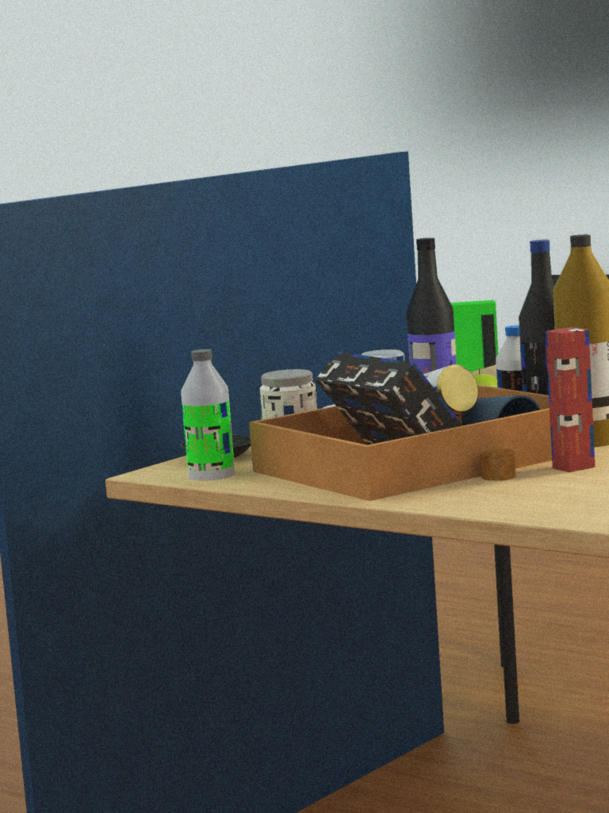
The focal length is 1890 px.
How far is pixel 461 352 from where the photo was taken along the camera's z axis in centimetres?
425.4

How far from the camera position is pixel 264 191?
11.244 ft

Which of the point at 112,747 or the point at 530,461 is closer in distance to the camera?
the point at 530,461

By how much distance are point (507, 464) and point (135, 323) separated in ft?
2.713

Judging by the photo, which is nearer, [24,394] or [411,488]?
[411,488]

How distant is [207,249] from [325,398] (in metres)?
0.436

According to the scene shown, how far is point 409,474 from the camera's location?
8.517ft

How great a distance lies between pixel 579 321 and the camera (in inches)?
109.31

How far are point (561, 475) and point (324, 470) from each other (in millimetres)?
331

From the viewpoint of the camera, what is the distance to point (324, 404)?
3.596 m

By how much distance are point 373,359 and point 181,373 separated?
0.626 metres

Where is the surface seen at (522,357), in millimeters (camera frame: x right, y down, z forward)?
(334, -75, 2888)

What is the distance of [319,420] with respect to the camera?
285.8 cm

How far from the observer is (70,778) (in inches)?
123.18

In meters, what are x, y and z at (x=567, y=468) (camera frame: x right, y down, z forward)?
(0.369, 0.087, 2.651)

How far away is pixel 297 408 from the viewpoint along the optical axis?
285.3 cm

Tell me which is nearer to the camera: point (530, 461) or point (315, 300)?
point (530, 461)
